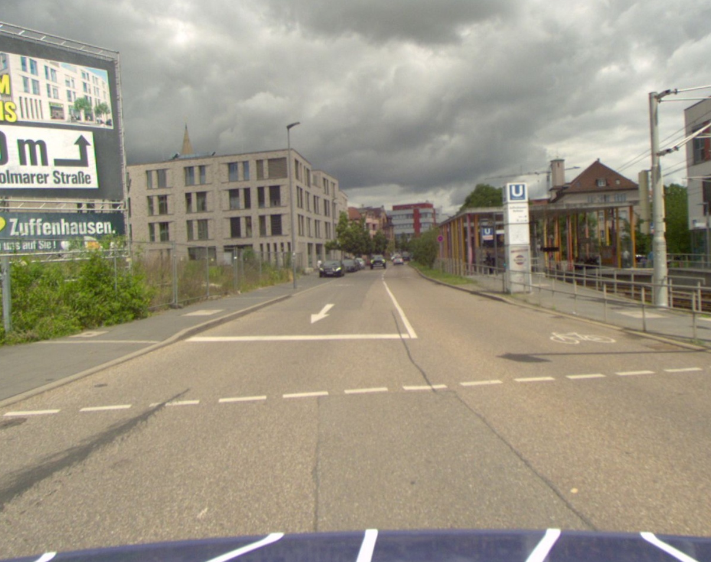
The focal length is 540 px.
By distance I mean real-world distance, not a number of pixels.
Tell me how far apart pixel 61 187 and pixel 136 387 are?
9.27m

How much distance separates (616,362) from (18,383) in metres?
8.95

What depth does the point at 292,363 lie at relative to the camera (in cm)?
876

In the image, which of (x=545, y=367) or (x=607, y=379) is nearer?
(x=607, y=379)

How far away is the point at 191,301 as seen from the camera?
707 inches

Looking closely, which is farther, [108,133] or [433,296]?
[433,296]

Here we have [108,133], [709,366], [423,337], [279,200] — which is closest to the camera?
[709,366]

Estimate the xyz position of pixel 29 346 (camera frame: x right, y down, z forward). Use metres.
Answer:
(-6.04, 1.20, 10.24)

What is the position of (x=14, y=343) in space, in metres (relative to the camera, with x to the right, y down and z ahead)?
(-6.30, 1.13, 10.22)

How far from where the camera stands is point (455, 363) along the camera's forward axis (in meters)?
8.83

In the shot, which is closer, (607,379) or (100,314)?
(607,379)

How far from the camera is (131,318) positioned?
13.2 metres

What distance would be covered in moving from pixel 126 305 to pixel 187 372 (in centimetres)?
567

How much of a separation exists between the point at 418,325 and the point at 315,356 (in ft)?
16.7

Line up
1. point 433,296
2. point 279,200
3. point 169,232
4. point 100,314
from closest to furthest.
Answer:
point 100,314
point 433,296
point 279,200
point 169,232

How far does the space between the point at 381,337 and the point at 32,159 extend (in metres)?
10.1

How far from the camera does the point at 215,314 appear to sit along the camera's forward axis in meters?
15.4

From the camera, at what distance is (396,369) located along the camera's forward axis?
851 cm

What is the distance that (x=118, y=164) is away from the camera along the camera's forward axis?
1546 centimetres

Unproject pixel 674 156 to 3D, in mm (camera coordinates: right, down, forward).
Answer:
(8845, -3444, 14457)

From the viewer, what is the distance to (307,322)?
13896mm

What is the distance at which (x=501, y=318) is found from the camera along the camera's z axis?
14820 millimetres

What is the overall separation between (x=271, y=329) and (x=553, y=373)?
6791mm
